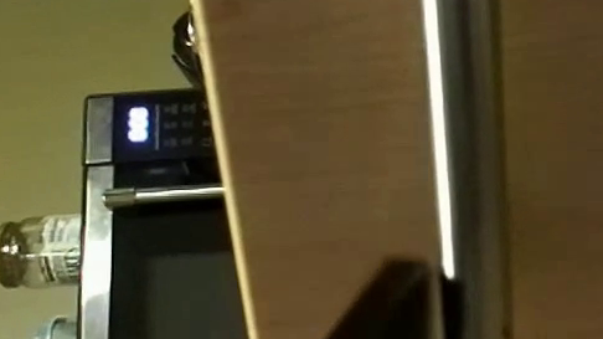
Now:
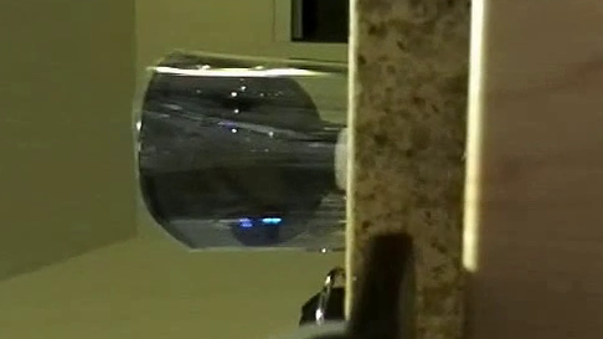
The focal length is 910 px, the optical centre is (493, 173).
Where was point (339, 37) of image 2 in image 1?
out of view
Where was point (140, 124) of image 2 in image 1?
out of view
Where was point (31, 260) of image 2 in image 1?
out of view
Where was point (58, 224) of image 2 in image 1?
out of view
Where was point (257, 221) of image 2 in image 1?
out of view
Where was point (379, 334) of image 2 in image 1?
on the gripper
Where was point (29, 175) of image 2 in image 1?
out of view
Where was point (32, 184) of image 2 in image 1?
out of view
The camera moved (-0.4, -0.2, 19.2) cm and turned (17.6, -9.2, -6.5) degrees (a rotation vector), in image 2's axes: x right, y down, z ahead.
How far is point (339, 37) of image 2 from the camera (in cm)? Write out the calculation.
Match in image 1: out of view, so can't triangulate
Depth ~ 411.1 cm
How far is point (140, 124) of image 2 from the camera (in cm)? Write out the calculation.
Match in image 1: out of view, so can't triangulate
Depth ~ 63.4 cm
